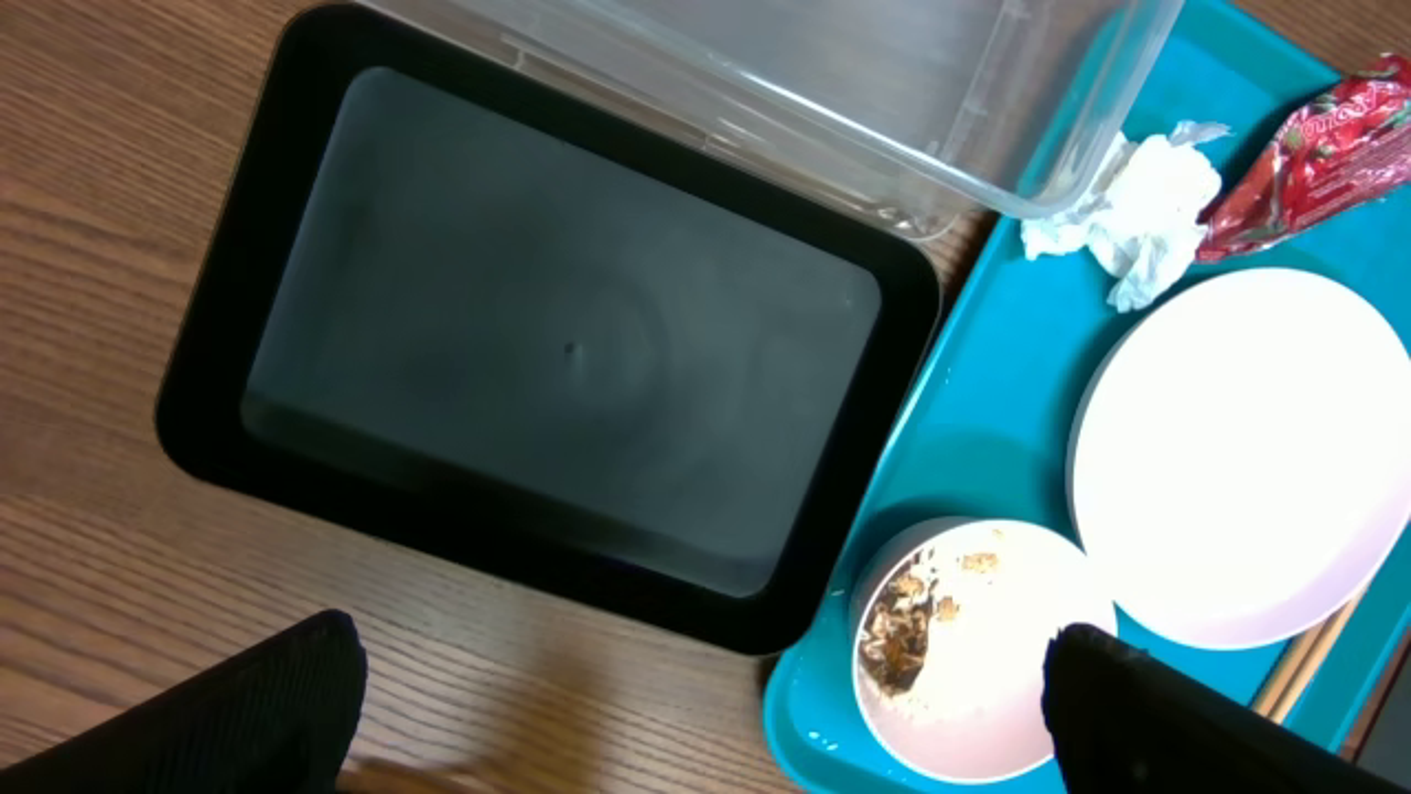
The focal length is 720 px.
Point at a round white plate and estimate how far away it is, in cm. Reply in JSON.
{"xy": [1242, 451], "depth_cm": 35.7}
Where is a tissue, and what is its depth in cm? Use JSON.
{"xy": [1134, 212], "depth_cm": 31.2}
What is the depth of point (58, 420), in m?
0.297
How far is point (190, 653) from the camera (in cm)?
31.4
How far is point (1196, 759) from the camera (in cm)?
6.8
